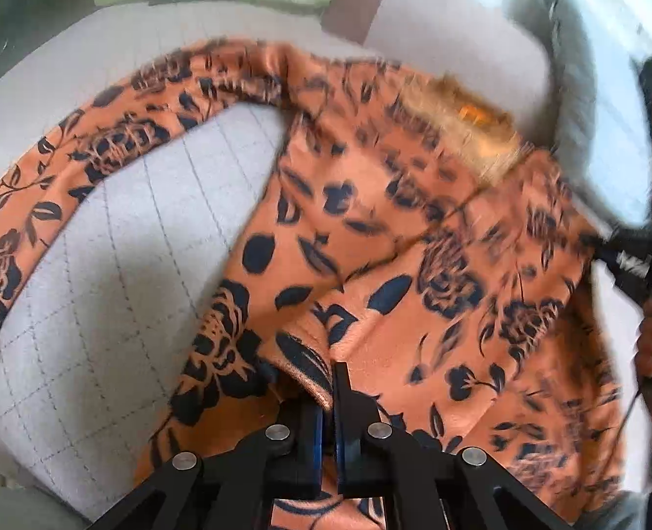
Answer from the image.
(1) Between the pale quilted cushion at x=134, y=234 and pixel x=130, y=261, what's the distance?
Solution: 19 millimetres
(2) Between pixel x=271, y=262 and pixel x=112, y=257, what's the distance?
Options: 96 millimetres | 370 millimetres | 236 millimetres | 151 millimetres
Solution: 96 millimetres
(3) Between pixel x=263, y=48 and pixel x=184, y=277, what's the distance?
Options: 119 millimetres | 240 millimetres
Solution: 240 millimetres
